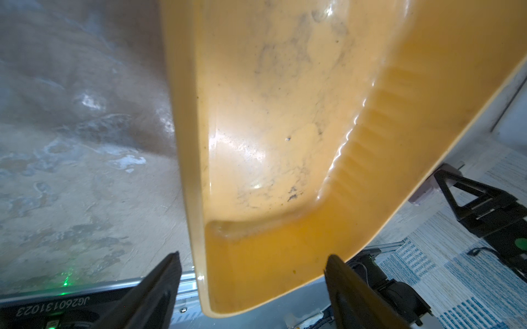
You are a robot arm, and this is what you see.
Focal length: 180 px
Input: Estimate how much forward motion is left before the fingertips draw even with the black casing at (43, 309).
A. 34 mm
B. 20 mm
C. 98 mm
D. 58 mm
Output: B.
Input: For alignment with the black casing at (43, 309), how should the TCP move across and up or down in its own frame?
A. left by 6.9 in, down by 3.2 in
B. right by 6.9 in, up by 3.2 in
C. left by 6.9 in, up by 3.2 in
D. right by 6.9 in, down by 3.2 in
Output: A.
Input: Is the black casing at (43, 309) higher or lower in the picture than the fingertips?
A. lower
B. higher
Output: A.
